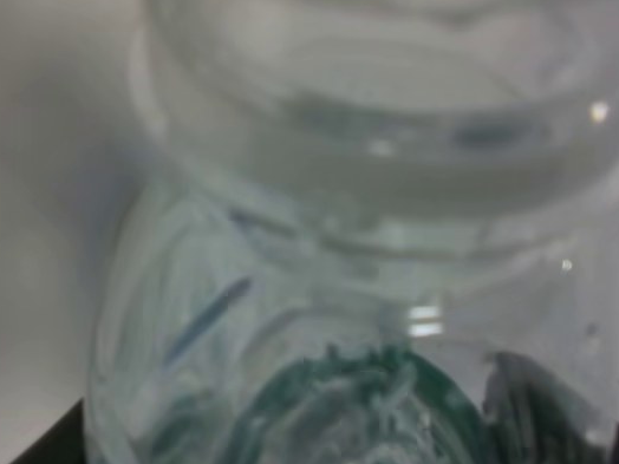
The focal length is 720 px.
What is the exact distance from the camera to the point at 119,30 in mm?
262

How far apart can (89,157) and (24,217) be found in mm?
33

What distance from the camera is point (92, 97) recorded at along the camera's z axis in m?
0.259

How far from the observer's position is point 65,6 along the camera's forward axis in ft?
0.782

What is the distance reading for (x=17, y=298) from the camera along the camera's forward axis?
0.249 meters

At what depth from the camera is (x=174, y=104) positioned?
28.0cm

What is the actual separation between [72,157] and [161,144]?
3.4cm

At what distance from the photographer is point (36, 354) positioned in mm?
260

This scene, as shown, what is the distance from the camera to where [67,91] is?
249 mm

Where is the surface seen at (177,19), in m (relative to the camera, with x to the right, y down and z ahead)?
(-0.050, -0.081, 0.277)

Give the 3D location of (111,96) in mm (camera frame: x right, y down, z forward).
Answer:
(-72, -50, 265)

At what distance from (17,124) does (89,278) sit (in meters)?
0.068

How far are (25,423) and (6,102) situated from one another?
0.112 meters

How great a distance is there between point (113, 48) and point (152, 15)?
0.022m

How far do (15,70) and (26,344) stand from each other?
9.5 centimetres

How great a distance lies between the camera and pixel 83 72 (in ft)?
0.830

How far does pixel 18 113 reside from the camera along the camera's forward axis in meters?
0.234

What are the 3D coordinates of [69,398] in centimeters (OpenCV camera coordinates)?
(-9.2, 6.4, 27.6)
